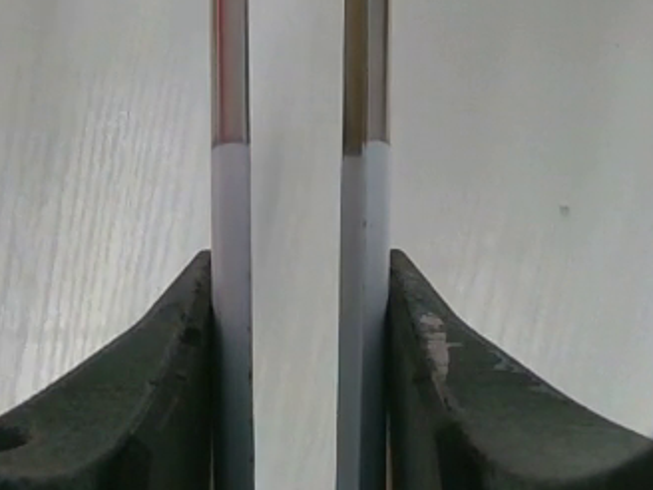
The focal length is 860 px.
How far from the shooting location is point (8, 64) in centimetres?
20.5

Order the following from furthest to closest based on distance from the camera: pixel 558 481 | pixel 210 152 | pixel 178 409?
1. pixel 210 152
2. pixel 178 409
3. pixel 558 481

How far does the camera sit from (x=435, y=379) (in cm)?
9.2

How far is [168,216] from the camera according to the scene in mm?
213

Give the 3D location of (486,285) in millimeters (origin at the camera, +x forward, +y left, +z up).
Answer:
(222, -41, -10)

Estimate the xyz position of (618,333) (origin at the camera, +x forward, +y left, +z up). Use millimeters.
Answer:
(227, -75, -22)

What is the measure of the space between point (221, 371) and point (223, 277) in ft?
0.058

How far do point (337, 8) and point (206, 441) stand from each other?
13.5 cm

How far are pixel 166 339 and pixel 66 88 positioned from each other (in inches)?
4.85

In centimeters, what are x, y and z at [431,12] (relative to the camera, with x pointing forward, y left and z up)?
(21.2, -2.6, 5.8)

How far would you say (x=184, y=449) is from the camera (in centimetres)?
8.5

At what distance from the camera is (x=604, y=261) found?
22.4cm

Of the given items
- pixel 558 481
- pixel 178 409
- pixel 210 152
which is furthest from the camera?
pixel 210 152

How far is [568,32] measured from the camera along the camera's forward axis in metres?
0.215

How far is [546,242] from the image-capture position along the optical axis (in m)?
0.222

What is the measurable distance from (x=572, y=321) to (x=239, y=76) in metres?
0.105

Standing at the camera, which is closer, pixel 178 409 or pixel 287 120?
pixel 178 409

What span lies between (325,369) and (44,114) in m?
0.094

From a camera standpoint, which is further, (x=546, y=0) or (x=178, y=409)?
(x=546, y=0)

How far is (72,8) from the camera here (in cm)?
20.4

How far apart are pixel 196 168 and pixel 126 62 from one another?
3.1 centimetres

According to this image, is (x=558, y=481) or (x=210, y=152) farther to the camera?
(x=210, y=152)

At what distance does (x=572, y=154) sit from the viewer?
22.0cm
